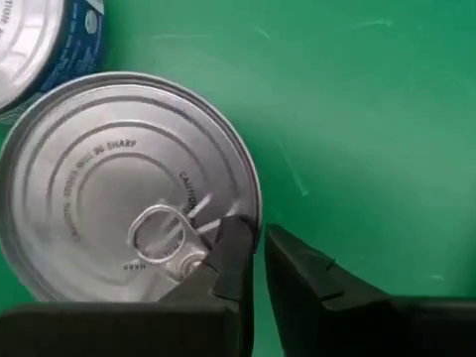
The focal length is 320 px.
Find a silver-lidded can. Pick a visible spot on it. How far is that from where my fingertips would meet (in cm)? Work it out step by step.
Where the fingertips would meet: pixel (258, 234), depth: about 10.9 cm
Silver-lidded can: pixel (122, 147), depth: about 9.9 cm
Forward = object depth - fingertip depth = 9.9 - 10.9 = -1.0 cm
Right of the fingertips: about -4.3 cm
Down from the fingertips: about -2.9 cm
Total distance = sqrt(forward^2 + right^2 + down^2) = sqrt((-1.0)^2 + (-4.3)^2 + (-2.9)^2) = 5.3 cm
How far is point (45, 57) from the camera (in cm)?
9.5
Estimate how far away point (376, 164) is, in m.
0.12
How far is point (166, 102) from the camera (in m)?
0.10
